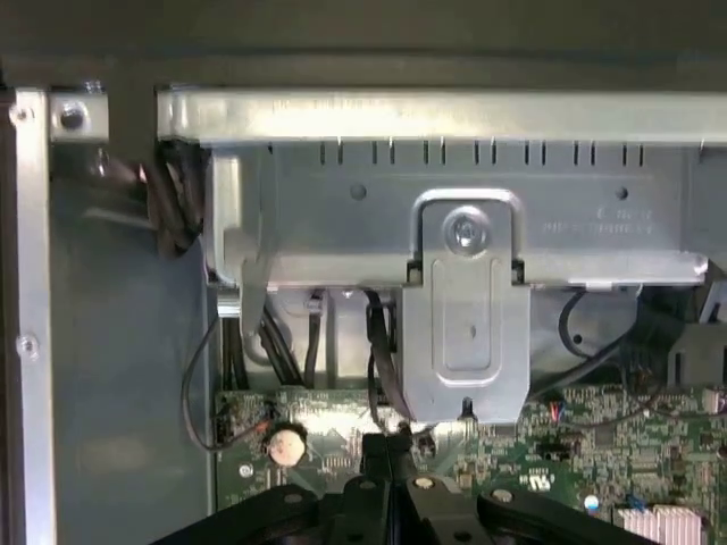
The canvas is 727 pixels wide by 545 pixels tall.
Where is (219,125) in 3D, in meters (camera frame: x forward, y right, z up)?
(0.097, -0.031, 0.033)

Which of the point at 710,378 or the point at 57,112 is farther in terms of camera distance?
the point at 710,378

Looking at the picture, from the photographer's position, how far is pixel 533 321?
26.7 cm

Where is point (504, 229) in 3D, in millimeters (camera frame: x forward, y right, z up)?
(168, 54, 18)

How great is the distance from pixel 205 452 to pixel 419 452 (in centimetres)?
11.7

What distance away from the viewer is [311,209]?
0.17 m

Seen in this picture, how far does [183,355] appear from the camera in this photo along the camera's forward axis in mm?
209

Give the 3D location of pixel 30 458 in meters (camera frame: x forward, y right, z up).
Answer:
(0.098, -0.073, -0.040)

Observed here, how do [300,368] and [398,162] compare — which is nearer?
[398,162]

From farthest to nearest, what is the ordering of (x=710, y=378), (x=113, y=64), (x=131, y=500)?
(x=710, y=378) > (x=131, y=500) > (x=113, y=64)

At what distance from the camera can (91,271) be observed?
0.444 feet

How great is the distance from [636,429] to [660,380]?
92 millimetres

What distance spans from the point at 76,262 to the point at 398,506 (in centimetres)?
11.1

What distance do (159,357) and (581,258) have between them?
17.2 centimetres

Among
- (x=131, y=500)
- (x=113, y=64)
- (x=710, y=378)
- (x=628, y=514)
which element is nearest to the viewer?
(x=113, y=64)

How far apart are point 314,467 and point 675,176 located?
221 mm

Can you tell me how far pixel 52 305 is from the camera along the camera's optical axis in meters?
0.10

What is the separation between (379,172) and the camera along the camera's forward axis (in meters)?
0.17

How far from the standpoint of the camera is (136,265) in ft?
0.54

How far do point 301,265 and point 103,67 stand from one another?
8.9 centimetres

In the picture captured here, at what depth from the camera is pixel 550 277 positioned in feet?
0.56

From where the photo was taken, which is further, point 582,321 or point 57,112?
point 582,321

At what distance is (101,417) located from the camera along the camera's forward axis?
141 millimetres
